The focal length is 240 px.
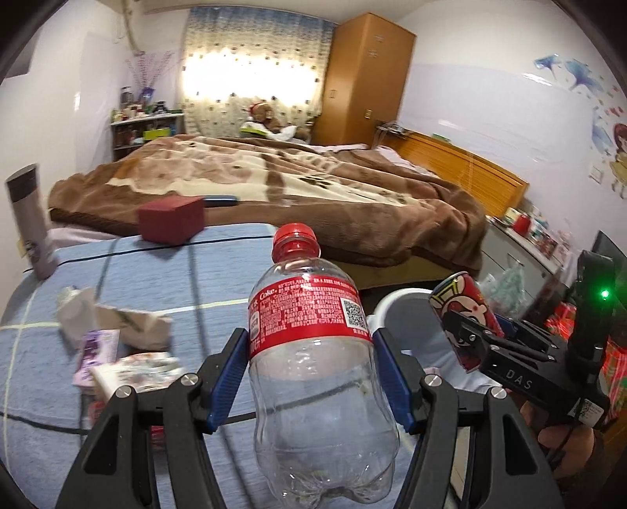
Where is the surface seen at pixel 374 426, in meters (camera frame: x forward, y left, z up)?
(0.076, -0.025, -0.060)

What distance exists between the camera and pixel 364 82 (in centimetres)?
156.7

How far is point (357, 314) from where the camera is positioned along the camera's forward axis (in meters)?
0.110

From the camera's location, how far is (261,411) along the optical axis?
0.286ft

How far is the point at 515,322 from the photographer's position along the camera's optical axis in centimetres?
16.5

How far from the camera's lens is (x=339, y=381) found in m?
0.085

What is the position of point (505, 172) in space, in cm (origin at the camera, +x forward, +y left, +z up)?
(97.7, -114.1, 57.2)

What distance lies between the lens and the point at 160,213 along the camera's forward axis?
1.088ft

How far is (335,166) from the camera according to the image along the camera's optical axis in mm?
1152

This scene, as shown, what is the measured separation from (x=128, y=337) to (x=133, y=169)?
0.773 meters

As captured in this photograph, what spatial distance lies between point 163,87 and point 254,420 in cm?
279.6

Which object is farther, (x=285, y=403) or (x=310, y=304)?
(x=310, y=304)

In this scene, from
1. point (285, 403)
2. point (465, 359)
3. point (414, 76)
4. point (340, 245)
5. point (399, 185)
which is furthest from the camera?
point (414, 76)

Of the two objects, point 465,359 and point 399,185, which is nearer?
point 465,359

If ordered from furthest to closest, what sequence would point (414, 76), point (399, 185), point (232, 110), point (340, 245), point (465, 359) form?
point (232, 110), point (414, 76), point (399, 185), point (340, 245), point (465, 359)

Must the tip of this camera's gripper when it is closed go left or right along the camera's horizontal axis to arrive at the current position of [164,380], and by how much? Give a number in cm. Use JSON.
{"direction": "left", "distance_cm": 11.4}

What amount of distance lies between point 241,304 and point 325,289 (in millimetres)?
218

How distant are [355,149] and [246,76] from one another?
142.9 cm

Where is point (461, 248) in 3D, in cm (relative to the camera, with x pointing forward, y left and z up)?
(87.4, -63.9, 9.4)

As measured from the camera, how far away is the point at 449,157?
4.401 feet

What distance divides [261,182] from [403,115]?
5.883 feet

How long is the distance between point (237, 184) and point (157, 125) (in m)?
1.771

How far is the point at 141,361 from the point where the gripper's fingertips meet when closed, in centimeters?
13.9

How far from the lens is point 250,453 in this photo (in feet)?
0.536

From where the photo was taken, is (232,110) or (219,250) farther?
(232,110)

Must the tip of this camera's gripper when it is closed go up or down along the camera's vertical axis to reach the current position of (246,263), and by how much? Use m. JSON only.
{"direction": "up", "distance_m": 0.046}

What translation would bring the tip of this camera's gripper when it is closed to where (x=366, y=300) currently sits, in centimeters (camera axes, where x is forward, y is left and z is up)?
(72.4, -20.5, -7.3)
